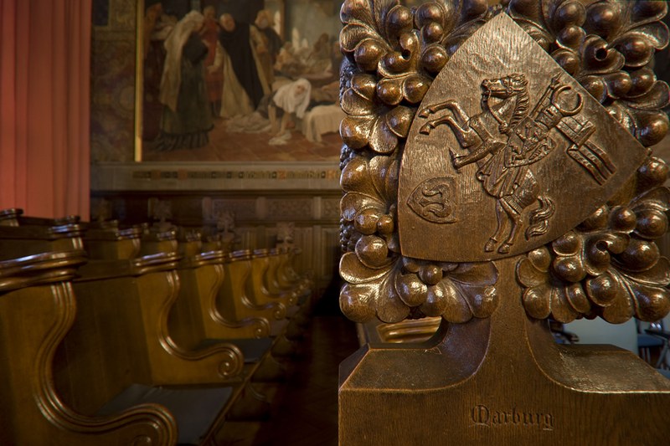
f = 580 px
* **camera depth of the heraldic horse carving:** 52.3 cm
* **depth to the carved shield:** 52.3 cm
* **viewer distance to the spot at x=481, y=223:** 52.5 cm
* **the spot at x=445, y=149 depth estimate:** 52.5 cm
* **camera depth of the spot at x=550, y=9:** 52.5 cm
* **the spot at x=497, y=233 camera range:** 52.3 cm
